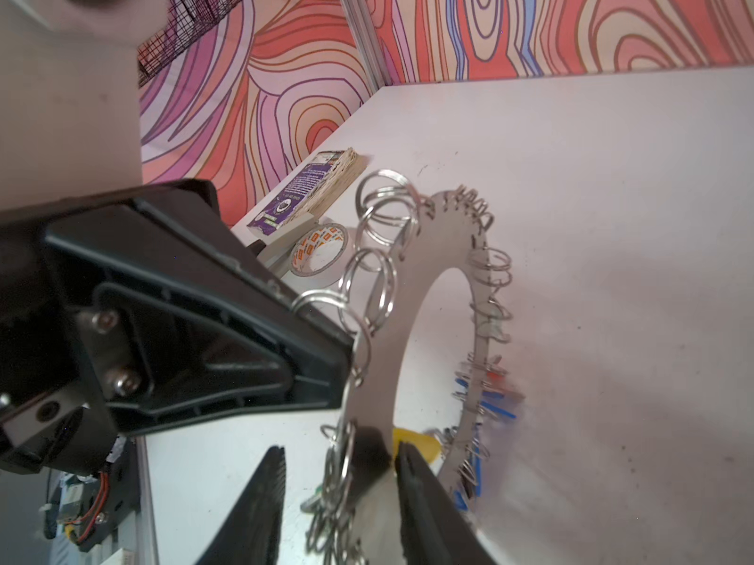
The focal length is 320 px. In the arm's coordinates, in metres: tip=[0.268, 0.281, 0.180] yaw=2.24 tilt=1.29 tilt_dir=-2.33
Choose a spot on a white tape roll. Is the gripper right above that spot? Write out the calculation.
White tape roll: at (324, 250)
Where the gripper would land: (451, 545)
Error right in the image ~ -0.089 m
Error up in the image ~ 0.310 m
Image right, in the arm's axes = (cos(yaw), sin(yaw)) = (cos(2.24), sin(2.24)) = (-0.620, 0.784)
Image up, in the arm's axes = (-sin(yaw), cos(yaw)) = (-0.784, -0.620)
Move = error right * image right + error up * image up = -0.089 * (-0.620, 0.784) + 0.310 * (-0.784, -0.620) = (-0.188, -0.262) m
Target = tip + move = (0.268, 0.281) + (-0.188, -0.262) = (0.080, 0.019) m
Length of the move = sqrt((-0.188)**2 + (-0.262)**2) = 0.322 m
Lined up (within 0.02 m)? 0.322 >= 0.02, so no
